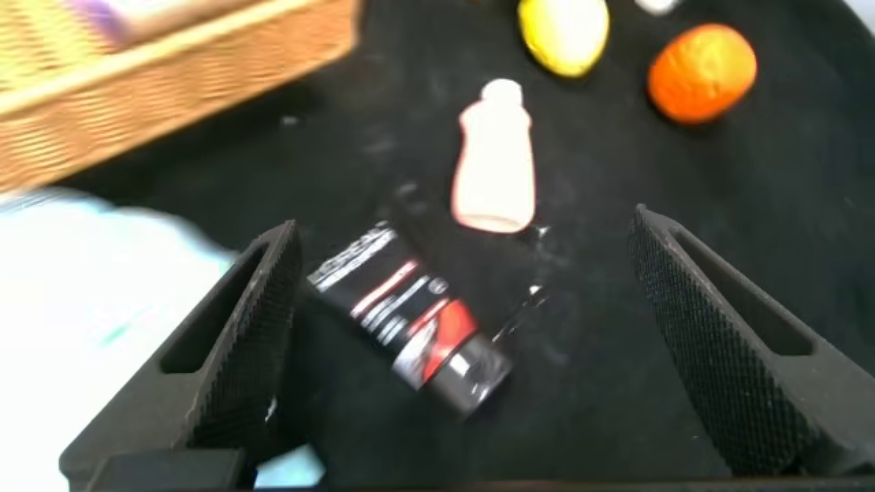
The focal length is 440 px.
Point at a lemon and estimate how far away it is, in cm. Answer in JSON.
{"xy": [563, 25], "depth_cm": 33.7}
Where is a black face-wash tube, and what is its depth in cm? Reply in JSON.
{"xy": [375, 282], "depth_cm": 25.2}
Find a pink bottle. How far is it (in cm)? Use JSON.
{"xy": [494, 186], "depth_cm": 28.8}
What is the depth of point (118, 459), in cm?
6.0
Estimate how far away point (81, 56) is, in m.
0.258
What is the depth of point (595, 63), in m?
0.397
